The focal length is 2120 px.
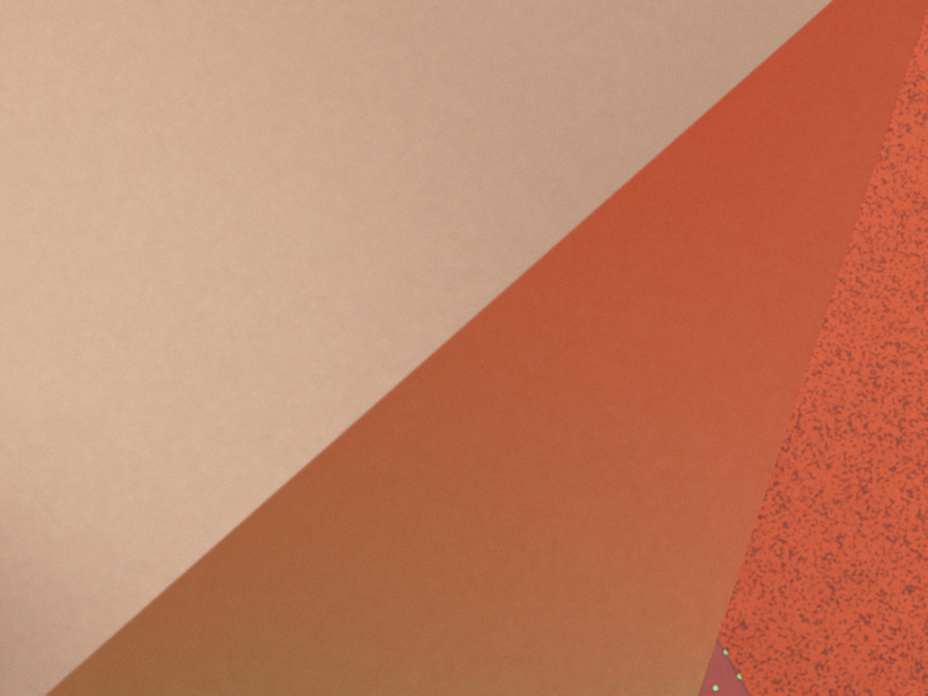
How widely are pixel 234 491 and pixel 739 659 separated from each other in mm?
1413

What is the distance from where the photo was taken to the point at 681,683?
0.79m

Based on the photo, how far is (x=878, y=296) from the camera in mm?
1818

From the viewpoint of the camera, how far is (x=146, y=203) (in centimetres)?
33.7

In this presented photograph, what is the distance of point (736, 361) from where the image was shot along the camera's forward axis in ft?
1.59

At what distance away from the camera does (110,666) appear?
317 mm

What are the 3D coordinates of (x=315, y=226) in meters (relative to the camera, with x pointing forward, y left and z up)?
(0.335, 0.023, 0.019)

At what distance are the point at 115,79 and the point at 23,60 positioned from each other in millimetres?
16

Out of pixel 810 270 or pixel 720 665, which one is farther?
pixel 720 665

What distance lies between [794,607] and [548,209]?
1.41m

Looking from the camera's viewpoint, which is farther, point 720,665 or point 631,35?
point 720,665

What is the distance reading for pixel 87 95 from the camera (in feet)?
1.13

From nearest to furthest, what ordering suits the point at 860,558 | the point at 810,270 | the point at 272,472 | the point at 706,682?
the point at 272,472 < the point at 810,270 < the point at 706,682 < the point at 860,558

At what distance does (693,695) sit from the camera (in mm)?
839

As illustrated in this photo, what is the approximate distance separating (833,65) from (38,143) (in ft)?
0.46

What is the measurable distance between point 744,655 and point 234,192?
140.3 centimetres

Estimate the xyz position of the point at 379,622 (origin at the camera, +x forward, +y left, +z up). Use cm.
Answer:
(41.2, 1.6, -5.3)

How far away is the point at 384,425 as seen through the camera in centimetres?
33.3

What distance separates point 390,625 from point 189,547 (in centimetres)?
11.3

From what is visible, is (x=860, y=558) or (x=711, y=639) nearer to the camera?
(x=711, y=639)

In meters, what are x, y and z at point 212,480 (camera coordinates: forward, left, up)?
(0.318, 0.038, -0.020)

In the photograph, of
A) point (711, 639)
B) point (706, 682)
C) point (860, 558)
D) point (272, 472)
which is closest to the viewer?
point (272, 472)

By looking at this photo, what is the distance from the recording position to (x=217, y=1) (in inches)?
13.89
